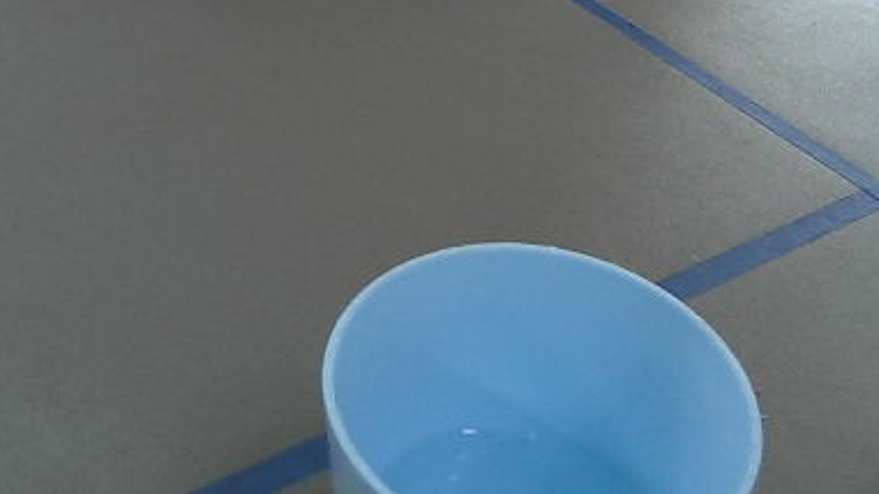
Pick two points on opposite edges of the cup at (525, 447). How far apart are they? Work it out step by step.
Real span ~ 7.3 cm
Opposite edges: (331, 447), (760, 447)
Apparent span = 760 - 331 = 429 px
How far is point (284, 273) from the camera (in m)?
0.333
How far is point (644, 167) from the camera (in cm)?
40.0
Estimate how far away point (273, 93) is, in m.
0.423
